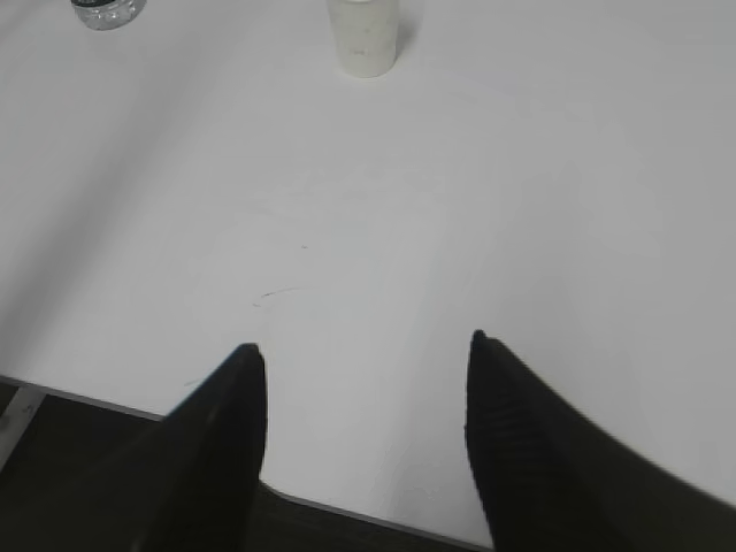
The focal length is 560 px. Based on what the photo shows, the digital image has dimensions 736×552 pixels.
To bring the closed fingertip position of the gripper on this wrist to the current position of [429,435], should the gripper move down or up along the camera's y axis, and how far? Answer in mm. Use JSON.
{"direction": "down", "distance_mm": 79}

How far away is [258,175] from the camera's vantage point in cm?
45.5

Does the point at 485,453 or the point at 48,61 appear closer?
the point at 485,453

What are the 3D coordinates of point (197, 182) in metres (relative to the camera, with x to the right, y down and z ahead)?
(-0.139, -0.058, 0.454)

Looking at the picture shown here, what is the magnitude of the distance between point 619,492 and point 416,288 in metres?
0.318

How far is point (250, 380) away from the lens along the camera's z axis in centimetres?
10.3

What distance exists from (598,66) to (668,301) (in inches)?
9.86

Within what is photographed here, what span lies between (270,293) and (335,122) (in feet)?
0.582

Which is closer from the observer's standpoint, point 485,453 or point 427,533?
point 485,453

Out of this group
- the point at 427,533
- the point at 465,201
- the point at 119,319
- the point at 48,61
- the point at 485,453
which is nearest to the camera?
the point at 485,453

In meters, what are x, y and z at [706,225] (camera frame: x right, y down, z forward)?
(0.239, -0.021, 0.405)

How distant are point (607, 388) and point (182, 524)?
1.051 feet

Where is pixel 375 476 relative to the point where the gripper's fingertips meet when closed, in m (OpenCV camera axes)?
(0.004, 0.098, 0.195)

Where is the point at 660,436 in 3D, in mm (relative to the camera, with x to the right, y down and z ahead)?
(164, 103, 322)

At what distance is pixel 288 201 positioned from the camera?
437mm

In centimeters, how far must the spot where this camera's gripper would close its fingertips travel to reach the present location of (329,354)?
24.3

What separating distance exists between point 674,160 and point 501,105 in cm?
14.3

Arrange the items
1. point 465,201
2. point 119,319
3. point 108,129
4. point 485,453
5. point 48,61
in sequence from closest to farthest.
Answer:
point 485,453
point 119,319
point 465,201
point 108,129
point 48,61

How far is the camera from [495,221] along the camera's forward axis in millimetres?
416

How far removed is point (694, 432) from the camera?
32.2 cm

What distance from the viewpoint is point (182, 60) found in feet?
1.806

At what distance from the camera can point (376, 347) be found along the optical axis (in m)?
0.361

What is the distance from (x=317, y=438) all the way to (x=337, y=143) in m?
0.247

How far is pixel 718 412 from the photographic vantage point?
328 millimetres

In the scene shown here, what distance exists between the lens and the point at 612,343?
356 millimetres

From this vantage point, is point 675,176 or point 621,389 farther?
point 675,176

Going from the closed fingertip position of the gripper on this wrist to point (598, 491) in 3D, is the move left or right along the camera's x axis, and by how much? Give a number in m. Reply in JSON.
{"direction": "right", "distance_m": 0.029}
